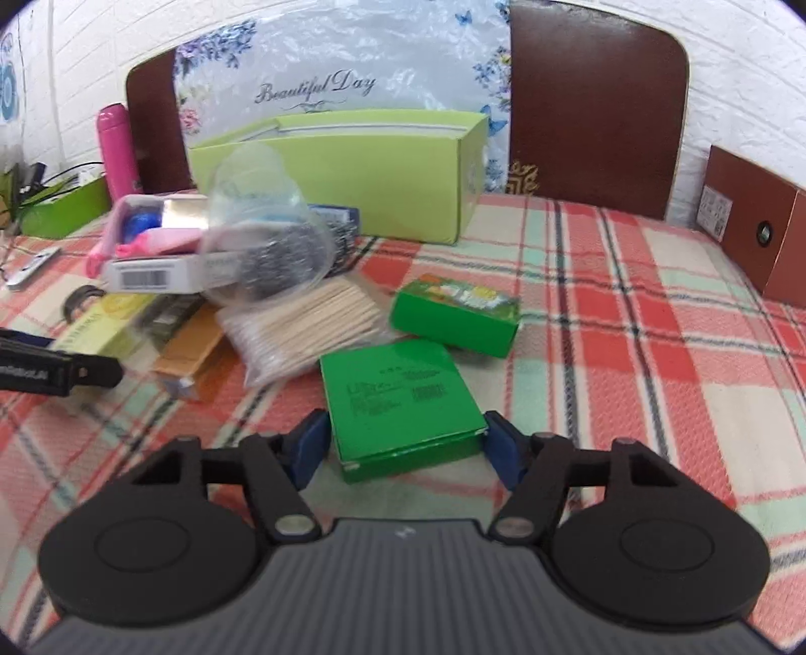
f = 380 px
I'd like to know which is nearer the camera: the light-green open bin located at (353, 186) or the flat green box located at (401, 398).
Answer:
the flat green box
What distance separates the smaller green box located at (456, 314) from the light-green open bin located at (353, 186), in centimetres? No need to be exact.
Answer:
about 16cm
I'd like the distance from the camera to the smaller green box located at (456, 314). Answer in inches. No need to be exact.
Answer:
about 7in
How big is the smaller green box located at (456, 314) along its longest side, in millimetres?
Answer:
about 59mm
